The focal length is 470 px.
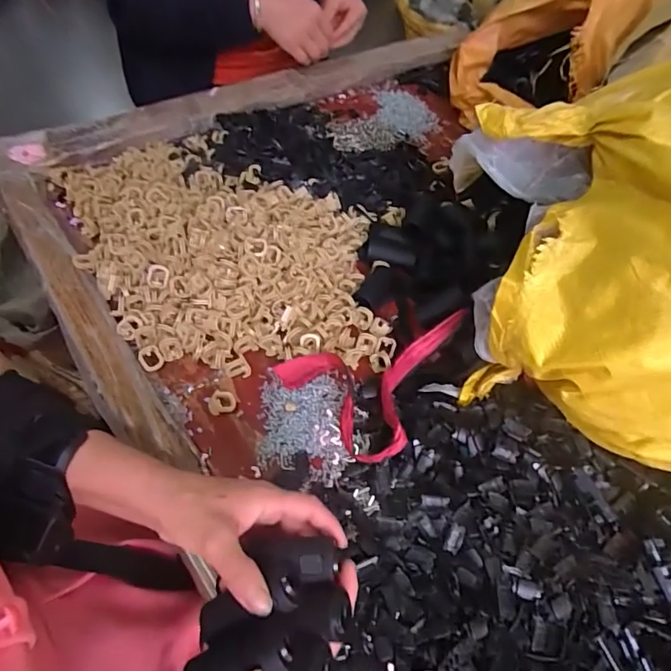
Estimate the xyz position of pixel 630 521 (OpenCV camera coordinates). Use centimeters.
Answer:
(28.0, 17.6, 44.1)

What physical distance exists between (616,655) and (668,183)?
35.4 cm

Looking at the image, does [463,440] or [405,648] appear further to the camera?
[463,440]

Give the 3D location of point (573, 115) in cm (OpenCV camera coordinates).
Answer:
(20.3, -18.8, 39.8)

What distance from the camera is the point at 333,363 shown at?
497 millimetres

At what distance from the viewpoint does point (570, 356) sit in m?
0.35

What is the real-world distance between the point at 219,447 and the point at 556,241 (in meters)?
0.35

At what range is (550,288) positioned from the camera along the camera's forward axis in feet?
1.21

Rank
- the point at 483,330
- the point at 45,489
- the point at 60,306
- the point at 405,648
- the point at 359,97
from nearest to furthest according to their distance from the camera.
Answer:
the point at 45,489 → the point at 405,648 → the point at 483,330 → the point at 60,306 → the point at 359,97

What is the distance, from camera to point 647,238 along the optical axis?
0.32 meters

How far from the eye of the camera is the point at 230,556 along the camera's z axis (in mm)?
281

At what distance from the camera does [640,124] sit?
1.125ft

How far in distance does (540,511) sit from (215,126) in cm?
67.4

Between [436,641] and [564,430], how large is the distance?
22.3 cm

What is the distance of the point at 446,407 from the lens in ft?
1.55

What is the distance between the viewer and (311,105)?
0.78 metres

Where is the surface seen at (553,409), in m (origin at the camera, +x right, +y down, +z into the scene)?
(0.213, 0.072, 0.456)

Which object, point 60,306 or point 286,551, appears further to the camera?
point 60,306

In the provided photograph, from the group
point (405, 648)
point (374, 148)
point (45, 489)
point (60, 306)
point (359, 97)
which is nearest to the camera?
point (45, 489)

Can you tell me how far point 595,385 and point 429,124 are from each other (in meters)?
0.59

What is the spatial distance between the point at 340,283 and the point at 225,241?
5.69 inches

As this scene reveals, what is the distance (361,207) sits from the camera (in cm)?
61.8
